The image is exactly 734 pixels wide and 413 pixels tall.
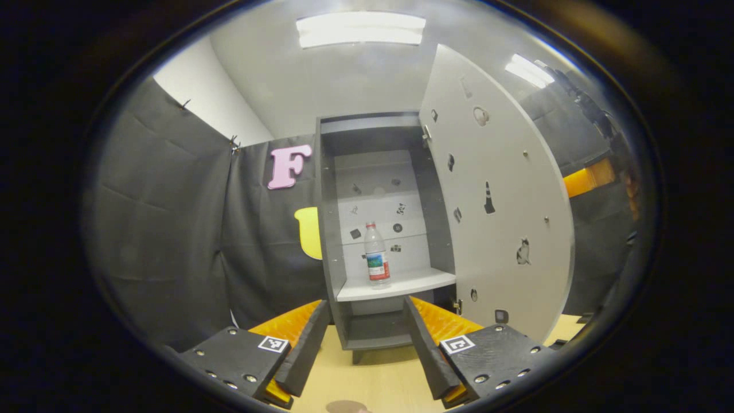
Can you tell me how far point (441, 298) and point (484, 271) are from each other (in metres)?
0.392

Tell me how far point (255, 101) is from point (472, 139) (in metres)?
2.656

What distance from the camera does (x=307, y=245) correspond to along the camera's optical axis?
36.12 inches

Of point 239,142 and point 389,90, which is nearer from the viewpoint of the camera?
point 239,142

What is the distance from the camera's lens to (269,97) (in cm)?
173.6

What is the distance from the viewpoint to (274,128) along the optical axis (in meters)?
2.443

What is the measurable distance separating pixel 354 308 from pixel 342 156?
81.3 cm

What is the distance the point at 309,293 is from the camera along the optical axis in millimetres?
854

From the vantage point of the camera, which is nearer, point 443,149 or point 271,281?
point 443,149

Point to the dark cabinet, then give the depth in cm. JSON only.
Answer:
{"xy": [327, 229], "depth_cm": 51.9}

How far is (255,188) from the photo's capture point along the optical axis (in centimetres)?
101.4

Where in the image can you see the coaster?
(347,406)

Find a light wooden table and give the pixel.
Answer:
(378, 378)

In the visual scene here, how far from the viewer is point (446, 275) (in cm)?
52.4

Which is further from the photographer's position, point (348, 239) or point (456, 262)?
point (348, 239)

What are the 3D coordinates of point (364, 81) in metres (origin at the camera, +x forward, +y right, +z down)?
(1.723, -0.016, -1.745)

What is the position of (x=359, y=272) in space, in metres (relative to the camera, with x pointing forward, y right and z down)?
(0.740, -0.030, 0.313)

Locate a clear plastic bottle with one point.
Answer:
(377, 255)

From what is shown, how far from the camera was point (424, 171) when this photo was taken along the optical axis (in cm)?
69.6

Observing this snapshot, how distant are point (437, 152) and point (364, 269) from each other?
590mm

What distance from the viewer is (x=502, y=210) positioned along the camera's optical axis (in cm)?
26.0
